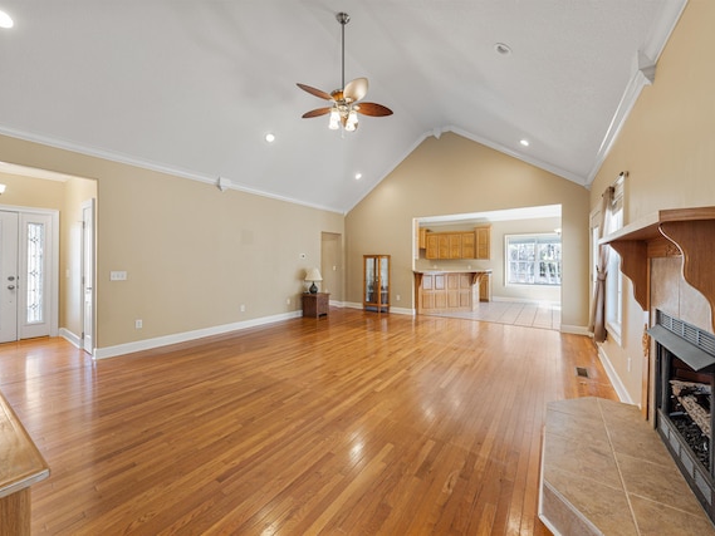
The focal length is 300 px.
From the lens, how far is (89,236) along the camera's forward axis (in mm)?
4363

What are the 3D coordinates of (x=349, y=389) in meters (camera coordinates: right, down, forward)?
(-0.06, 1.24, 3.04)

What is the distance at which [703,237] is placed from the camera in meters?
1.00

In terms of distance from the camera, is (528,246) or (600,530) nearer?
(600,530)

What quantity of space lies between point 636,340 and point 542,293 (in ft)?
22.7

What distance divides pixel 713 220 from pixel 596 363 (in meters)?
3.52

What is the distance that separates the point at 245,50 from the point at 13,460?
4284 mm

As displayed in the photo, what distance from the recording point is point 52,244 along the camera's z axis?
533 centimetres

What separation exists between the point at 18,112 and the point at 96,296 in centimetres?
219

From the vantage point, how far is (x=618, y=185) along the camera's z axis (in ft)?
9.44

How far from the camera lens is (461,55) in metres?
3.15

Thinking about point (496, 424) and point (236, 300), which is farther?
point (236, 300)

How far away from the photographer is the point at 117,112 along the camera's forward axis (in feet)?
12.4

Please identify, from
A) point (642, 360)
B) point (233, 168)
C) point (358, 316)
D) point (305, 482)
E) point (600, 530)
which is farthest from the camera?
point (358, 316)

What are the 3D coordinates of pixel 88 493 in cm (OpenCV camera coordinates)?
(-151, 128, 178)

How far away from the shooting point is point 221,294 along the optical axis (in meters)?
5.61

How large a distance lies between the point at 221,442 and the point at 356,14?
14.5 ft

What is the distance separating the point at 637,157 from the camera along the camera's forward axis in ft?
7.63

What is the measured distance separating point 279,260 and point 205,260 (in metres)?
1.64

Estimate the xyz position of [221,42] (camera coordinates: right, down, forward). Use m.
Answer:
(-1.53, -2.58, 3.51)

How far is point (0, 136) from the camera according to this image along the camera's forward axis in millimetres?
3507

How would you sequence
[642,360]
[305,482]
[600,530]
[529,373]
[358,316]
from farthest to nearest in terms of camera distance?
[358,316], [529,373], [642,360], [305,482], [600,530]
